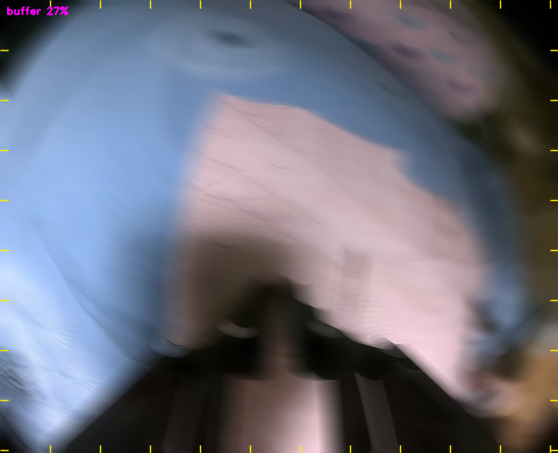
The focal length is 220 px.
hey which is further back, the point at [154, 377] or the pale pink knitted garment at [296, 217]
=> the pale pink knitted garment at [296, 217]
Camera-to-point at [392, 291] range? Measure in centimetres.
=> approximately 17.0 cm
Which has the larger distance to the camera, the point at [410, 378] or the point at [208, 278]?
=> the point at [208, 278]
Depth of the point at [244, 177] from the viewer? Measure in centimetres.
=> approximately 13.9 cm
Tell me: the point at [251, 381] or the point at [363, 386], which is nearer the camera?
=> the point at [363, 386]
